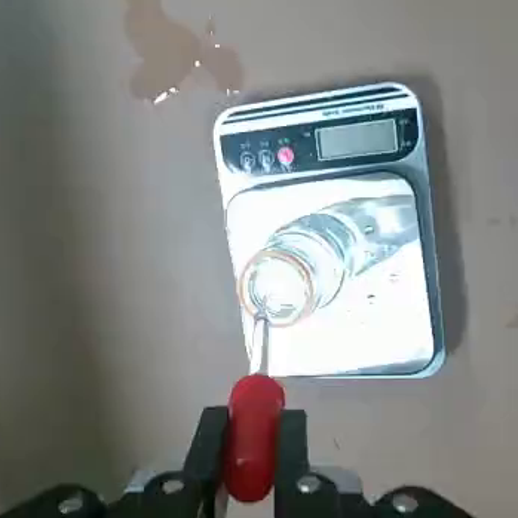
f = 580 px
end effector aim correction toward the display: Right: 5.3 centimeters, then up: 9.0 centimeters.
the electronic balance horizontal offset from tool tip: Right: 7.3 centimeters.
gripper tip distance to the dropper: 2.1 centimeters.
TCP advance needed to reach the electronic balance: 23.8 centimeters.
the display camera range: 38.5 centimeters.
